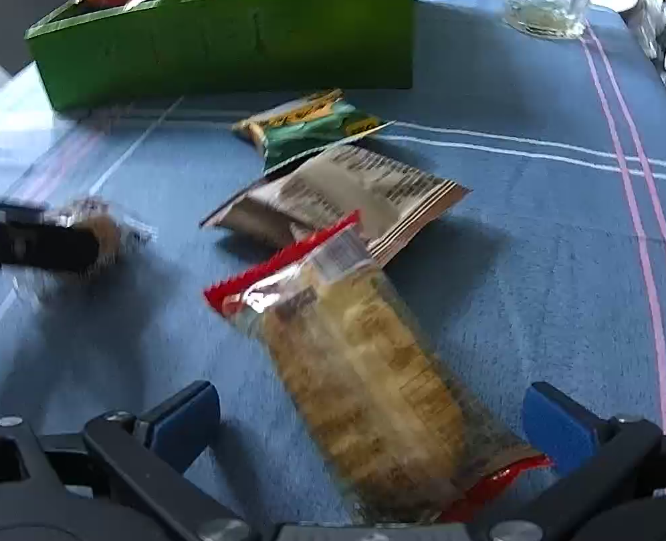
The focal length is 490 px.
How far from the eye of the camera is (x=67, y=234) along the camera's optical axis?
156mm

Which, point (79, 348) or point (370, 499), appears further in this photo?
point (79, 348)

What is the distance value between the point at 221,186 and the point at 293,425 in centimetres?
12.9

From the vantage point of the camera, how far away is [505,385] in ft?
0.482

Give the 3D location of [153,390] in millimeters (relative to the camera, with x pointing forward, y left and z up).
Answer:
(160, 62, -41)

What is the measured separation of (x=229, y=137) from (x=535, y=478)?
0.224 metres

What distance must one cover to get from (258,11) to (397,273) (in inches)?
7.07

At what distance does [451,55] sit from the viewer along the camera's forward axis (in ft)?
1.033

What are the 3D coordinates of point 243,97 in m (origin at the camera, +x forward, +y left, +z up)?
(0.294, 0.057, 0.108)

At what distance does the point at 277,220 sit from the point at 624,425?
5.37 inches

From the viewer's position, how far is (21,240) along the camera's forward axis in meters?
0.138

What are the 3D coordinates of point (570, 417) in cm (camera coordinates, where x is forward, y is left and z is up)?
(9.4, -5.0, -3.1)

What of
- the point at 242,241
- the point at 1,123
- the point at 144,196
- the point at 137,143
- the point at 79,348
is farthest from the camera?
the point at 1,123

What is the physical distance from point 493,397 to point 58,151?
288 mm

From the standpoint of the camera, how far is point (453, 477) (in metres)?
0.102

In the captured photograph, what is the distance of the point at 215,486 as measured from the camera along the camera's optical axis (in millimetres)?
135

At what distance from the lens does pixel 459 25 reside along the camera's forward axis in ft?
1.165

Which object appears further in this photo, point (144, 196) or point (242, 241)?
point (144, 196)

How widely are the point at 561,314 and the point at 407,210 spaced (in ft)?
0.223

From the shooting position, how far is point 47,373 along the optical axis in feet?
0.549

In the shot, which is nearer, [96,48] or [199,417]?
[199,417]

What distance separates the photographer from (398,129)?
0.252m

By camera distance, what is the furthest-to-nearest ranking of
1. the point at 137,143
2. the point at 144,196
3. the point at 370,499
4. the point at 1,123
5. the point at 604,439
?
1. the point at 1,123
2. the point at 137,143
3. the point at 144,196
4. the point at 370,499
5. the point at 604,439
